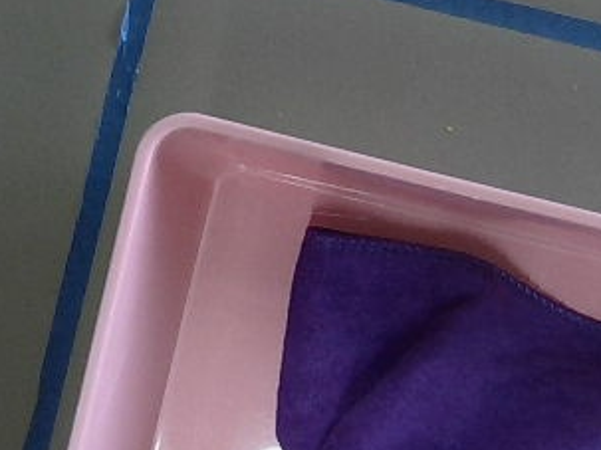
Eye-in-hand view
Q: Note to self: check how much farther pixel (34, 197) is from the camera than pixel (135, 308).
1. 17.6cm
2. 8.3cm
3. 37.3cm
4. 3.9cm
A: 2
